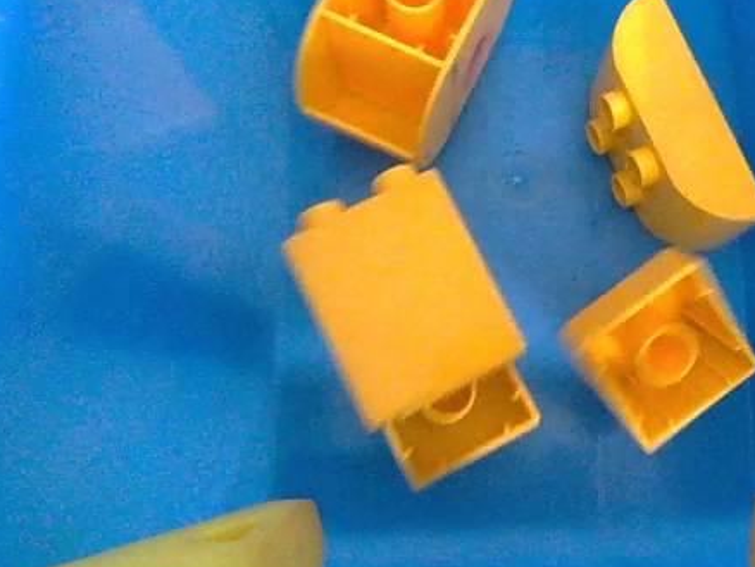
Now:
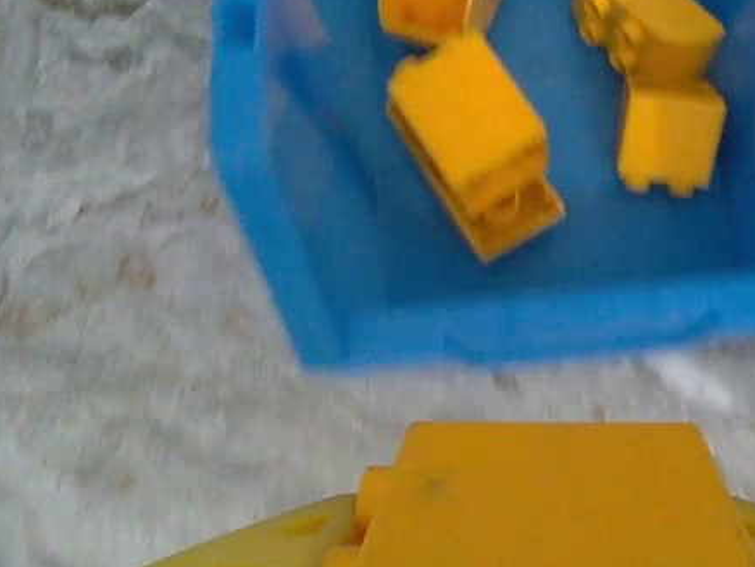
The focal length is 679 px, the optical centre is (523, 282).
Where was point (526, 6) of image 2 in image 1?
[515, 83]
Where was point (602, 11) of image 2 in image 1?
[618, 122]
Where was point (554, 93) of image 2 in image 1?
[540, 215]
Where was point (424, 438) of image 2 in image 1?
moved
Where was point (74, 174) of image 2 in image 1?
out of view
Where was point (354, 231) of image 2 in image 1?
[213, 453]
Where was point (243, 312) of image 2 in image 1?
hidden
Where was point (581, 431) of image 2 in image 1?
moved
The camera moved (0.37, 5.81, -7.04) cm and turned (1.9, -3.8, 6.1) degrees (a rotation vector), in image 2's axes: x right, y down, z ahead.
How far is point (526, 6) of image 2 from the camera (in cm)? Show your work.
Match in image 1: (515, 83)
Lens distortion: small
Corrected for the turn = (515, 83) rotated by (-1.9, 3.8, -6.1) degrees = (540, 107)
Disparity in y = 107 - 6 = 101 px
Pixels from centre = 107 - 282 = -175 px
Depth = (focal length * move down - pixels from centre * move ahead) / disparity = (679 * 5.81 - (-175) * (-7.04)) / 101 = (3944.99 - 1232) / 101 = 2712.99 / 101 = 26.9 cm
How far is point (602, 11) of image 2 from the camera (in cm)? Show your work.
Match in image 1: (618, 122)
Lens distortion: small
Corrected for the turn = (618, 122) rotated by (-1.9, 3.8, -6.1) degrees = (647, 132)
Disparity in y = 132 - 11 = 121 px
Pixels from centre = 132 - 282 = -150 px
Depth = (focal length * move down - pixels from centre * move ahead) / disparity = (679 * 5.81 - (-150) * (-7.04)) / 121 = (3944.99 - 1056) / 121 = 2888.99 / 121 = 23.9 cm
